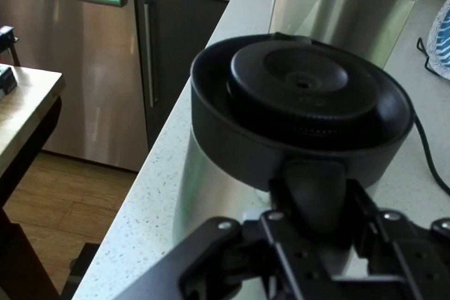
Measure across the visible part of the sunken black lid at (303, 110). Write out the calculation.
Real span ≈ 11.4 cm
Edges: (192, 114), (412, 107)
Span in pixels = √((412 - 192)² + (114 - 107)²) = 220 px
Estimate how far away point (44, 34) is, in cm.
99.9
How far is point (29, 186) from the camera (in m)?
1.377
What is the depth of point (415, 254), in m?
0.098
